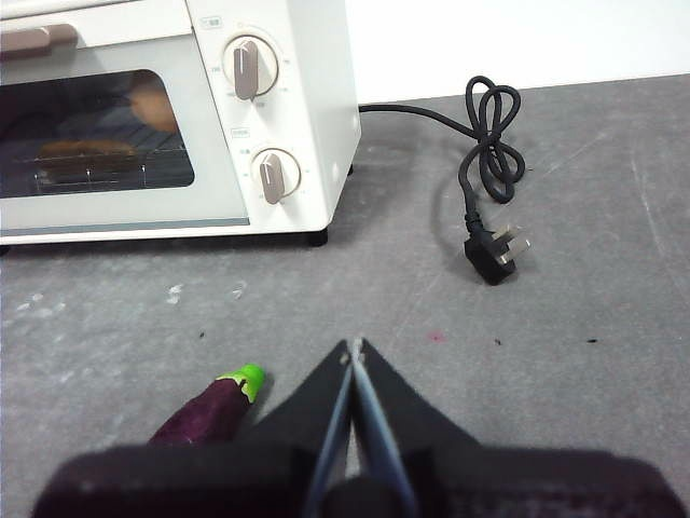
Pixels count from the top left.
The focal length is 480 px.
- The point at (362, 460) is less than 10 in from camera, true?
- yep
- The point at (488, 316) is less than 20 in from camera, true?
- yep
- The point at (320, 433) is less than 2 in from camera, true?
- nope
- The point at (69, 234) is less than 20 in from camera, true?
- yep
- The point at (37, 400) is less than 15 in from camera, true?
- yep
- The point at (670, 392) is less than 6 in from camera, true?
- nope
